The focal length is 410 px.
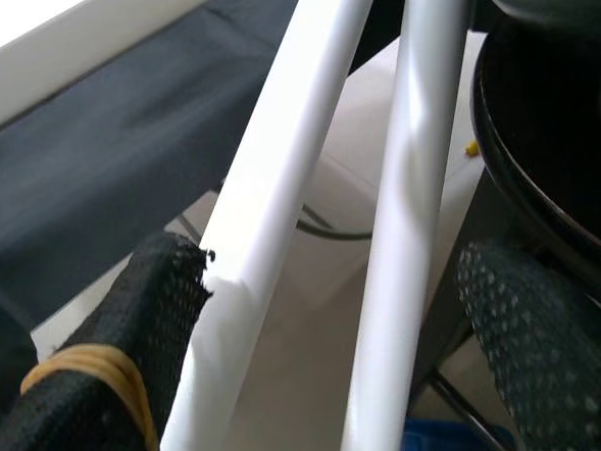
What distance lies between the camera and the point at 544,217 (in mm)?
153

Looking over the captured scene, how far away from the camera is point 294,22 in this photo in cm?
18.2

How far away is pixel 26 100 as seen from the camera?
249 mm

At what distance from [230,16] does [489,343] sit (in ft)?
0.800

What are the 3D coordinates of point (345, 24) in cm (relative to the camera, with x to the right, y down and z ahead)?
(1.9, -8.7, 17.7)

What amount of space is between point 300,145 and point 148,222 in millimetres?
96

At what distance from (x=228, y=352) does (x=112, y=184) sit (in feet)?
0.404

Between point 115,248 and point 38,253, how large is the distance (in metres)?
0.033

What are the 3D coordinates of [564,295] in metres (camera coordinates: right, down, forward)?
(0.046, 0.012, 0.072)

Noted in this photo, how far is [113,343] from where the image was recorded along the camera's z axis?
60 mm

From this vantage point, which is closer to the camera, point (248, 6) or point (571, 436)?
point (571, 436)

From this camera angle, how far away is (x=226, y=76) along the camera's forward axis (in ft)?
0.703

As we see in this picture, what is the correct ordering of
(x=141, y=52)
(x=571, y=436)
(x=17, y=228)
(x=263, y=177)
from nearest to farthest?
(x=571, y=436) → (x=263, y=177) → (x=17, y=228) → (x=141, y=52)

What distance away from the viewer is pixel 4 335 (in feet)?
0.619

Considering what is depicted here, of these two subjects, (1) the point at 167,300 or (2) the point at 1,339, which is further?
(2) the point at 1,339

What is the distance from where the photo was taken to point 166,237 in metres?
0.087

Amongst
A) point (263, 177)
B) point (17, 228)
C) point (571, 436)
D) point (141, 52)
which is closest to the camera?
point (571, 436)

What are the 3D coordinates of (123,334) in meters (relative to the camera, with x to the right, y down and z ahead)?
(-0.027, 0.016, 0.061)

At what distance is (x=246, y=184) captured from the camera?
0.449ft

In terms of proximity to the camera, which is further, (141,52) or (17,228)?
(141,52)

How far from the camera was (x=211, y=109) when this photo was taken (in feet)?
0.678

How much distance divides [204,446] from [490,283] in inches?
3.05

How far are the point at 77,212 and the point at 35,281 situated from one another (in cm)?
3.6
